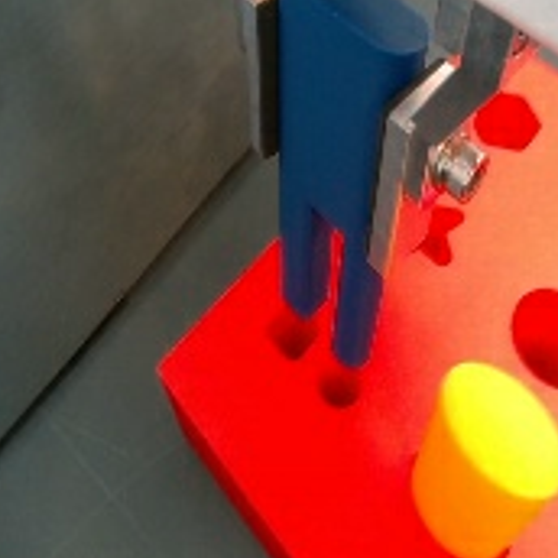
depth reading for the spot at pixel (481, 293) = 0.207m
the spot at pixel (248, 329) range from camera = 0.206m
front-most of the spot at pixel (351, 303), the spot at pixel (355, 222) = the spot at pixel (355, 222)
